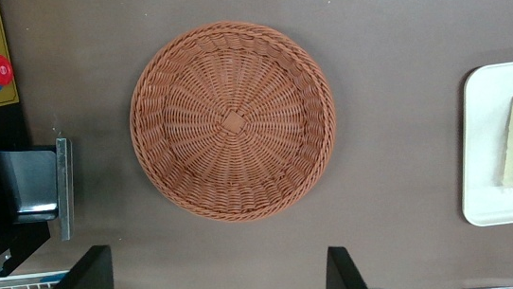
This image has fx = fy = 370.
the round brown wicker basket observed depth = 56.0 centimeters
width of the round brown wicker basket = 28.9 centimeters
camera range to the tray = 57.5 centimeters
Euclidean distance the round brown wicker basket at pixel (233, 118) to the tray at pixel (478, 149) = 38.9 centimeters
